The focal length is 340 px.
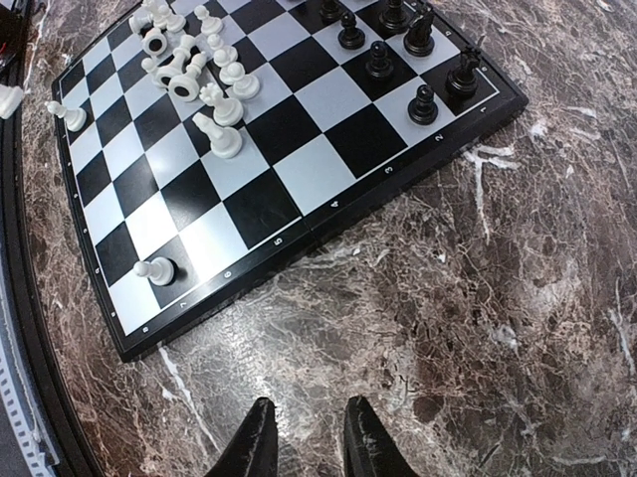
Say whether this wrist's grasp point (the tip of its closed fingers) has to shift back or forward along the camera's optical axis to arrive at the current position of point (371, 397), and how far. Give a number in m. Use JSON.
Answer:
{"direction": "forward", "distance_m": 0.069}

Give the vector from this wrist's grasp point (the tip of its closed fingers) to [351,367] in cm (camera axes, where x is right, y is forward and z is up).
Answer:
(2.1, 7.4, -1.4)

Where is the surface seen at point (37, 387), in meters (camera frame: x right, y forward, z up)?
(-0.239, 0.214, -0.130)

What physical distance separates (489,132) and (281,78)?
0.121 m

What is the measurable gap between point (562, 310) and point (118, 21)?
15.83 inches

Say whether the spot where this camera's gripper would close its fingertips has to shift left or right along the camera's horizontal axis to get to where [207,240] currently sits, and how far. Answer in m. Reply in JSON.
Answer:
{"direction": "left", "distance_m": 0.055}

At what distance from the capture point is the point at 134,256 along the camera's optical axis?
18.6 centimetres

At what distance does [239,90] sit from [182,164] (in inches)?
2.13

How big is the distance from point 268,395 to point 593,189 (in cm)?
22.2

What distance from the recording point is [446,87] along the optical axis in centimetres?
16.1

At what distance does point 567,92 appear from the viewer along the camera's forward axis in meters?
0.160

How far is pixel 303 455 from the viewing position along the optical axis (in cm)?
16.4

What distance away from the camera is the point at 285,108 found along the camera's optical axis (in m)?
0.179

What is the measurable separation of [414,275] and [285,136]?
3.91 inches

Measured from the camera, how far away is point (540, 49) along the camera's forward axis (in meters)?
0.168

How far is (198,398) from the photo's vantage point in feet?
0.596

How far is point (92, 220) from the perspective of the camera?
7.84 inches

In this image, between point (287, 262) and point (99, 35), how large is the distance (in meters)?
0.318

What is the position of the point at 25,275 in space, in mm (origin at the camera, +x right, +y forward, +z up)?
(-256, 233, -33)

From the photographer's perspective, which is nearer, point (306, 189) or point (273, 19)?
point (306, 189)

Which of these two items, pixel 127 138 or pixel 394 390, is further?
pixel 127 138

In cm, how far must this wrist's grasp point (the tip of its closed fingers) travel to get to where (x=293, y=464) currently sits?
10.4

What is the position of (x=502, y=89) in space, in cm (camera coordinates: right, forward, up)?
(10.6, 15.5, 8.2)

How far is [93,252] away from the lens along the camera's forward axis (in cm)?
19.5

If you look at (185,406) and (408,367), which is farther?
(185,406)
